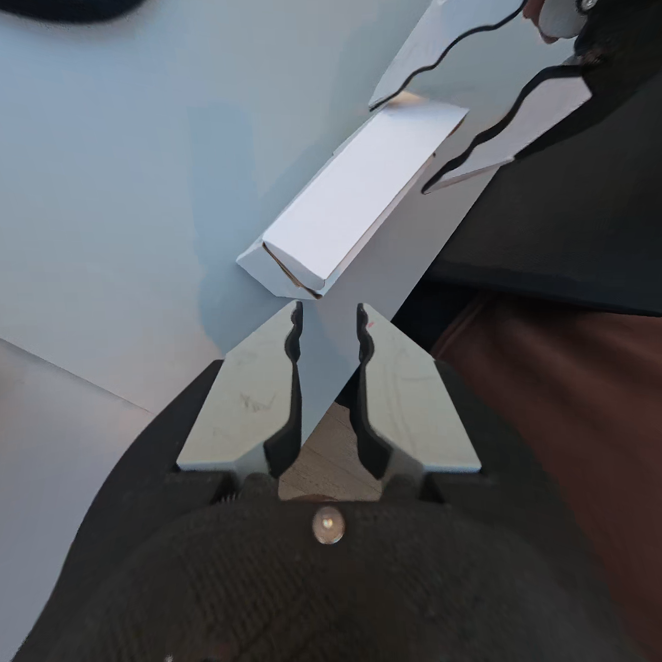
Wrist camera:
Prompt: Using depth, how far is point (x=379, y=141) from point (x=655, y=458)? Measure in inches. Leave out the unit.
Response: 11.5

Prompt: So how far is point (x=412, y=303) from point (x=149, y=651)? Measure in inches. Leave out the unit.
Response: 19.6

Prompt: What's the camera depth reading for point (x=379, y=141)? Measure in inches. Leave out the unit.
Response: 7.2

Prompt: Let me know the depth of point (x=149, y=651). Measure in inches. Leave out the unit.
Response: 1.5

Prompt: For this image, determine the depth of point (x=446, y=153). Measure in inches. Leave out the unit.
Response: 14.1

